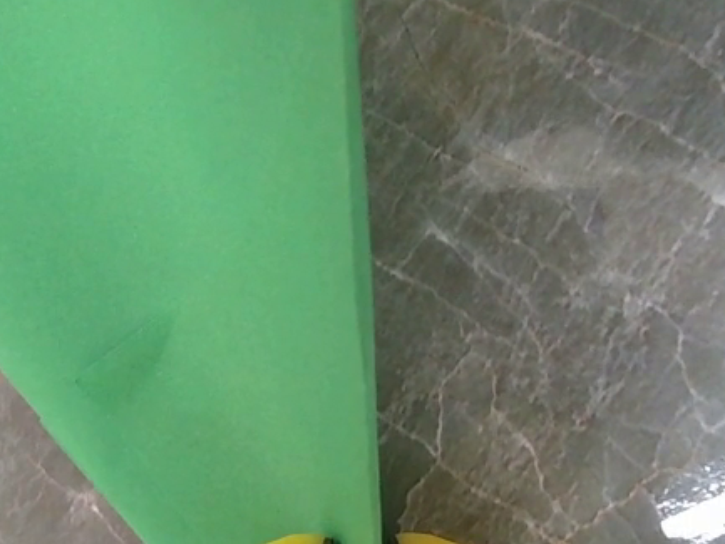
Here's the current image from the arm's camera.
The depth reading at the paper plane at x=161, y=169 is 9 centimetres.
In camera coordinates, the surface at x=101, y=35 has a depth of 9 centimetres.
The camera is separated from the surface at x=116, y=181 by 9 centimetres.
